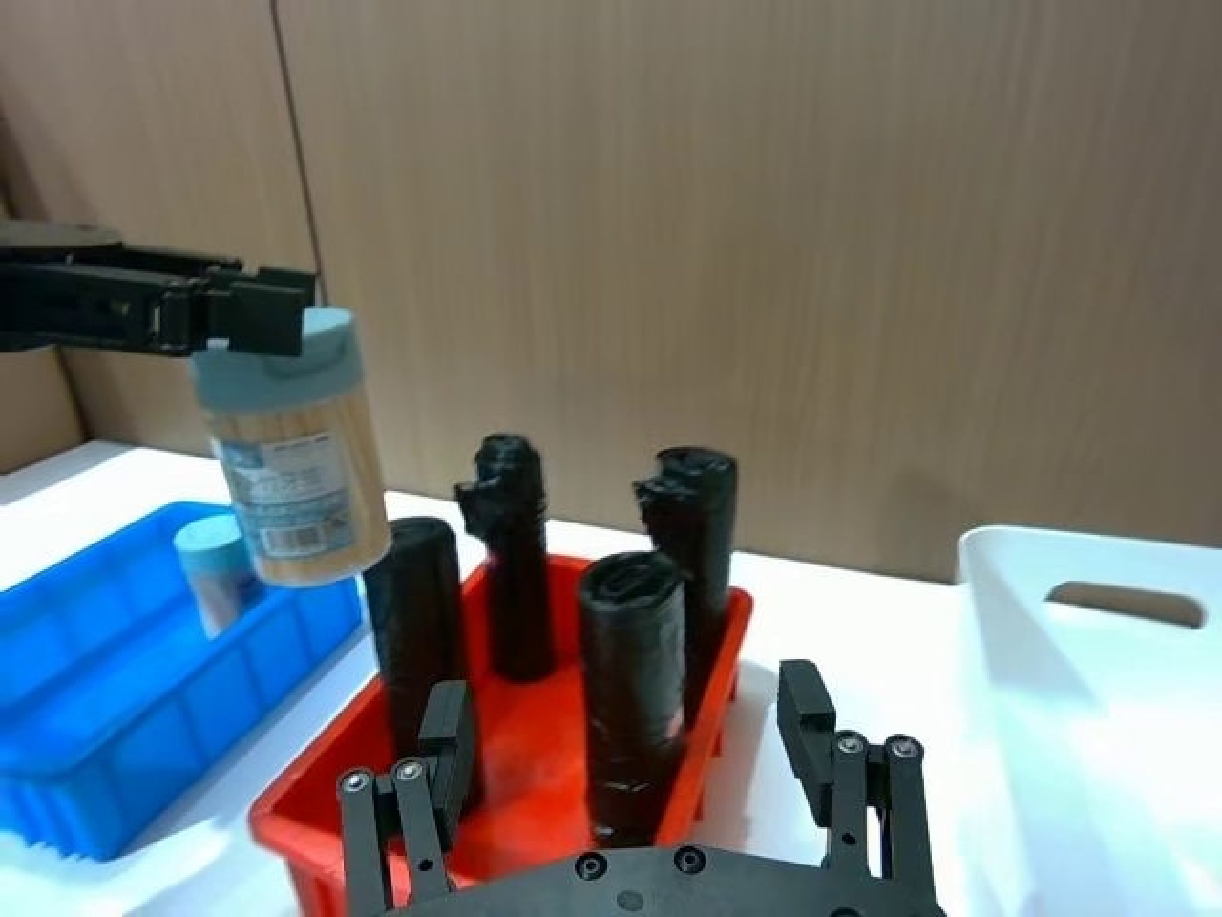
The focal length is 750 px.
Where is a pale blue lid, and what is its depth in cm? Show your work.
Pixel: (235, 383)
Edges: (197, 390), (356, 340)
Apparent size = √((356 − 197)² + (390 − 340)²) = 167 px
Actual size ≈ 4.6 cm
Depth = focal length × actual size / apparent size = 750 × 4.6 / 167 = 20.7 cm
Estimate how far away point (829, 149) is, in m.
0.494
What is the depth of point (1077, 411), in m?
0.500
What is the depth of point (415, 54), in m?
0.574
